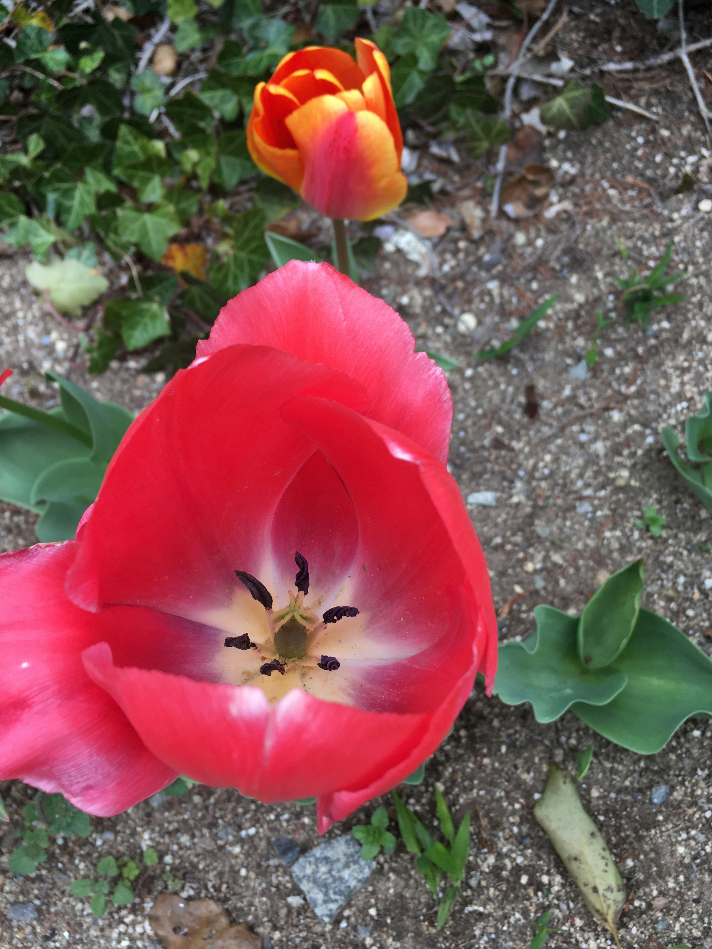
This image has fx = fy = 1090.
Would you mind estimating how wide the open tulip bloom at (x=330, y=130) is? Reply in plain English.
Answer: The width of the open tulip bloom at (x=330, y=130) is 5 cm.
